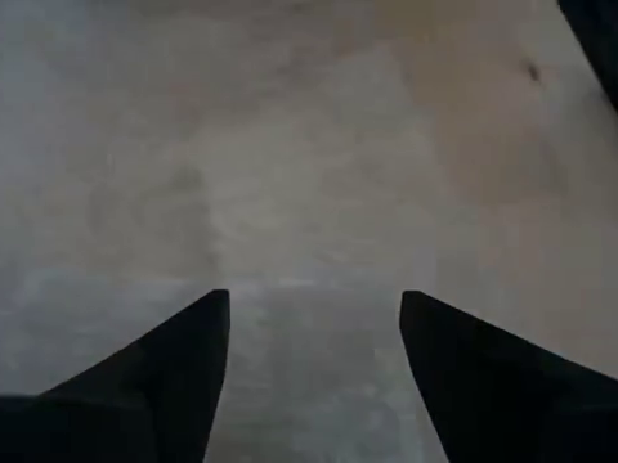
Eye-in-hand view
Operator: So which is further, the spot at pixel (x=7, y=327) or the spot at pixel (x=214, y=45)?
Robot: spot at pixel (x=214, y=45)
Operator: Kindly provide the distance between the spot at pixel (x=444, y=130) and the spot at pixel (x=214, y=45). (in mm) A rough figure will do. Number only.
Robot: 99
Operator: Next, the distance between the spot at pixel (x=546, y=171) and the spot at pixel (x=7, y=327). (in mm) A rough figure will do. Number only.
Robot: 201
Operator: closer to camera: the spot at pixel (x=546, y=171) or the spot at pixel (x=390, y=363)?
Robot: spot at pixel (x=390, y=363)
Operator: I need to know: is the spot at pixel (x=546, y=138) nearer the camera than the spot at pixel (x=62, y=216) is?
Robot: No
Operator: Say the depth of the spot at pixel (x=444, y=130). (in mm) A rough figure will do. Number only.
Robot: 165
